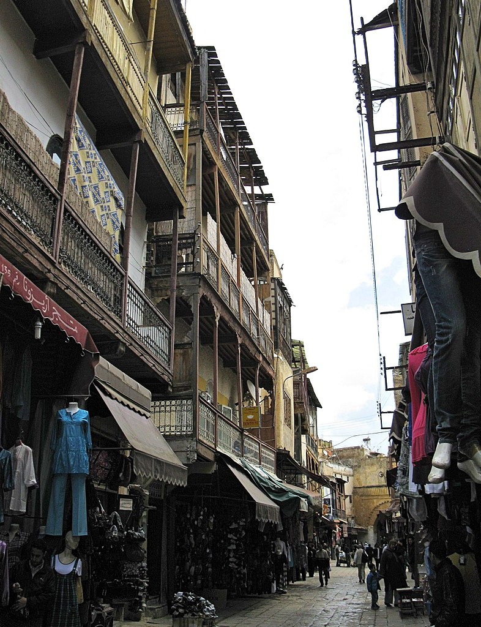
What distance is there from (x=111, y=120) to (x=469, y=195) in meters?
9.80

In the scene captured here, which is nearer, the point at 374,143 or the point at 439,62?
the point at 439,62

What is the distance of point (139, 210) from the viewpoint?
14102mm

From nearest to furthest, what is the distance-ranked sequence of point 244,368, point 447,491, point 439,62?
1. point 447,491
2. point 439,62
3. point 244,368

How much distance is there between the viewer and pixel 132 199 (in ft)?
36.3

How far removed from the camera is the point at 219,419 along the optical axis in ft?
51.9

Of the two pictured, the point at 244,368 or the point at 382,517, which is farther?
the point at 382,517

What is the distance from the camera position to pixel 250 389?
22141mm

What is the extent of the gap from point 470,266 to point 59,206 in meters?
6.23

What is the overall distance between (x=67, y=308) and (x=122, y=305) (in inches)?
56.4

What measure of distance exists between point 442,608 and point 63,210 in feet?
21.5

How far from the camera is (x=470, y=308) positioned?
9.98 ft

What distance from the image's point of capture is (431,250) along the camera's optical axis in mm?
3111

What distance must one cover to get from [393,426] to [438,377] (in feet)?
21.6

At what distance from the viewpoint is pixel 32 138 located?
321 inches

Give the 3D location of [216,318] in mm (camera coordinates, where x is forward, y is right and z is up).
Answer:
(15891, -656, -125)

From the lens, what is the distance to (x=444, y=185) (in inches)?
123

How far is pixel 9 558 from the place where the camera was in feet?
19.7

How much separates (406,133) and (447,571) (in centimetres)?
1572

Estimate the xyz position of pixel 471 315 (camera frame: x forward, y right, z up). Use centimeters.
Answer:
(304, 120, -1)

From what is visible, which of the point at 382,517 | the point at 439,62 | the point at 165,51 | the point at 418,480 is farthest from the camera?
the point at 382,517

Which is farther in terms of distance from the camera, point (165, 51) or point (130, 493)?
point (165, 51)

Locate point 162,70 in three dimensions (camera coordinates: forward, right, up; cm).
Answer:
(1526, -203, 632)
